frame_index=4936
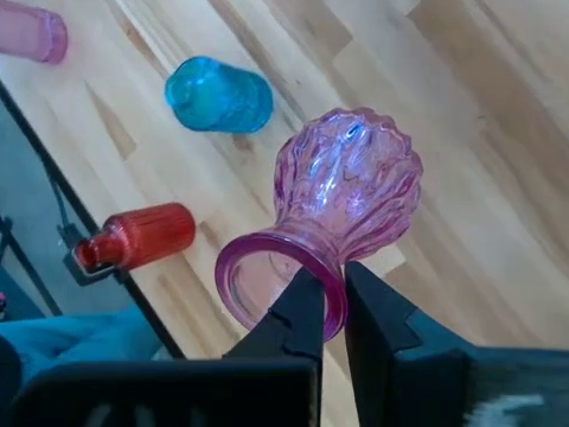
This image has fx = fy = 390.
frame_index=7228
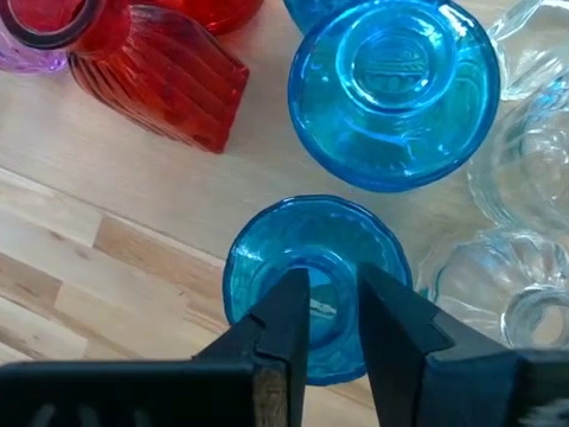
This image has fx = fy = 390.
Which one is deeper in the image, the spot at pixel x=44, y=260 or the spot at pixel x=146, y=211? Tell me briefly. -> Farther: the spot at pixel x=44, y=260
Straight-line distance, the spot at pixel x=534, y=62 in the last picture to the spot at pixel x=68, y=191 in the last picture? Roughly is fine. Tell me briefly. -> About 0.27 m apart.
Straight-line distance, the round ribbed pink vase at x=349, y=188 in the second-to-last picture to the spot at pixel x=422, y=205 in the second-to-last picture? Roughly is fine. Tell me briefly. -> approx 0.25 m
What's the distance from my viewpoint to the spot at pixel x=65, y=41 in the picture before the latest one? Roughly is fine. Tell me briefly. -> 0.49 m from the camera.
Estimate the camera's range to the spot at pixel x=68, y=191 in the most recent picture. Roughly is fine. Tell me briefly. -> The depth is 0.24 m.
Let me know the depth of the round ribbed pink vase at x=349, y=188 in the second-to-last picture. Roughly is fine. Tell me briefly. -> 0.13 m, roughly.
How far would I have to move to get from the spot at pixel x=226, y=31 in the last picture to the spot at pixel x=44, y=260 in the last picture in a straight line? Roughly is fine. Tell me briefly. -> Just about 0.33 m.
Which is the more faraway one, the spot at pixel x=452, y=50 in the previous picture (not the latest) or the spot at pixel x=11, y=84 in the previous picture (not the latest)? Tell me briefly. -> I'd go with the spot at pixel x=11, y=84 in the previous picture (not the latest).
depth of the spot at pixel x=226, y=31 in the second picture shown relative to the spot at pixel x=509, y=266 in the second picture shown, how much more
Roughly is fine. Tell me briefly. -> Just about 0.07 m.
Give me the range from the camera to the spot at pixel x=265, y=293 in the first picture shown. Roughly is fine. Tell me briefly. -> Its depth is about 0.11 m.
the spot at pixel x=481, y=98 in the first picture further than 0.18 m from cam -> Yes.
